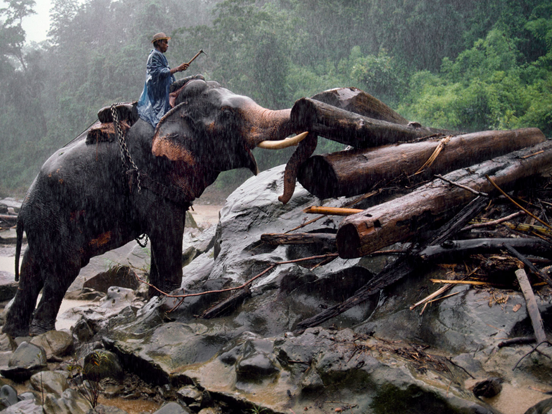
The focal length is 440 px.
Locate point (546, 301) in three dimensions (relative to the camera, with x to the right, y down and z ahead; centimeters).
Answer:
(164, 57, 265)

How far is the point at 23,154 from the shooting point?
91.4 feet

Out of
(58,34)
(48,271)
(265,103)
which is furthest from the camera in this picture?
(58,34)

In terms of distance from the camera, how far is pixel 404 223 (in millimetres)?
2799

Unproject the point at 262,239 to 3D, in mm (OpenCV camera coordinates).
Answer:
(-116, 295, 3959)

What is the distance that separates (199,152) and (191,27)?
16.3 meters

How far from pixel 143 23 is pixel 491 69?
62.1 ft

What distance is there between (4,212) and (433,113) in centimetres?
1277

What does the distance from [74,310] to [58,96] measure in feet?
85.7

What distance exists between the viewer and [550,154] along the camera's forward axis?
13.7ft

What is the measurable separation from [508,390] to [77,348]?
3699mm

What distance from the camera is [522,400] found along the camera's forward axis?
2.18 meters

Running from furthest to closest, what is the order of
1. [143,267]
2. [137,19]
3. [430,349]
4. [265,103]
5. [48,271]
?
[137,19]
[265,103]
[143,267]
[48,271]
[430,349]

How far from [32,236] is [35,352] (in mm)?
1020

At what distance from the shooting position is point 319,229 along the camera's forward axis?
4299mm

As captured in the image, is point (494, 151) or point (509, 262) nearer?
point (509, 262)

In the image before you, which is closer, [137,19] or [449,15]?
[449,15]

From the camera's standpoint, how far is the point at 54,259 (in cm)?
402

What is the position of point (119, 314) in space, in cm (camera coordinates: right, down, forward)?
(-167, 115, 472)

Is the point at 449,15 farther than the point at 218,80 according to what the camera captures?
No

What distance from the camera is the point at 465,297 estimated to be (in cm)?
285

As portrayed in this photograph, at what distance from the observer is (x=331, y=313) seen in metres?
3.14

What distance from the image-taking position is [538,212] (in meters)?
3.80
